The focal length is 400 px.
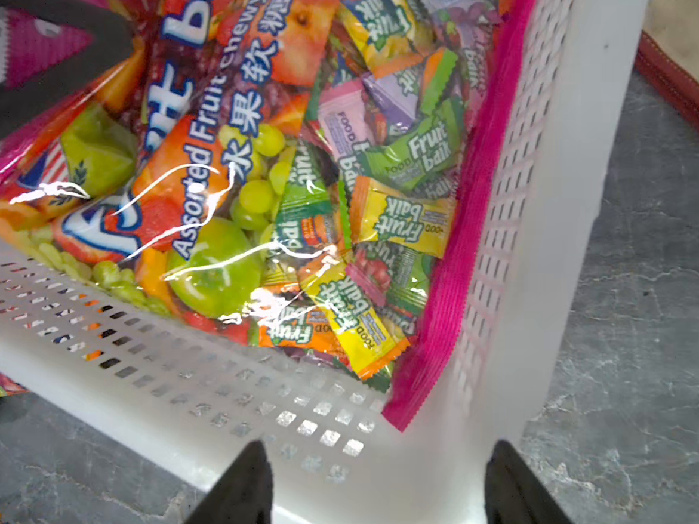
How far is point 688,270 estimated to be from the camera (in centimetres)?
18.1

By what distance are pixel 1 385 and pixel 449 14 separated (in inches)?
14.94

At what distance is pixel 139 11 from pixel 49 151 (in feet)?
0.23

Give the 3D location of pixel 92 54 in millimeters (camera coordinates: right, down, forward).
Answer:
(-98, -75, 157)

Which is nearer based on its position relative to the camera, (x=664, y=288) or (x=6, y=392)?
(x=664, y=288)

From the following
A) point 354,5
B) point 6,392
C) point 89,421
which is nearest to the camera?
point 354,5

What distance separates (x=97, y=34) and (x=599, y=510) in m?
0.30

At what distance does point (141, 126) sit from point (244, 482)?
0.483ft

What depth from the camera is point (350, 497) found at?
14.0 cm

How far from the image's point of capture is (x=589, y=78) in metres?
0.11

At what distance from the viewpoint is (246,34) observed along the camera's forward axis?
0.15 metres

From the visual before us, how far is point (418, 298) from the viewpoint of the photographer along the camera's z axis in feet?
0.55

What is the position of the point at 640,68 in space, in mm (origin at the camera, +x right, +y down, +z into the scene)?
(144, -89, 185)

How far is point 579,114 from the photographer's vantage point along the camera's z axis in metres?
0.11

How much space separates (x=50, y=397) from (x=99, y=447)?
0.543 feet

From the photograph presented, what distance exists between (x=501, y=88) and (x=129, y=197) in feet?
0.53

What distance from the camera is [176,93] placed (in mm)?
165

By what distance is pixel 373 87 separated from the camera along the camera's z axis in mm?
152

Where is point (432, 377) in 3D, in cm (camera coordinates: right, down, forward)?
(3.4, 4.3, 16.2)

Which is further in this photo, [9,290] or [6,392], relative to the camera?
[6,392]

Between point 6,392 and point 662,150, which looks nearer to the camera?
point 662,150

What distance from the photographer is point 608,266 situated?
0.19 meters

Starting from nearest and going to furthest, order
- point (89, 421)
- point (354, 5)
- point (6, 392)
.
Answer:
point (354, 5), point (89, 421), point (6, 392)
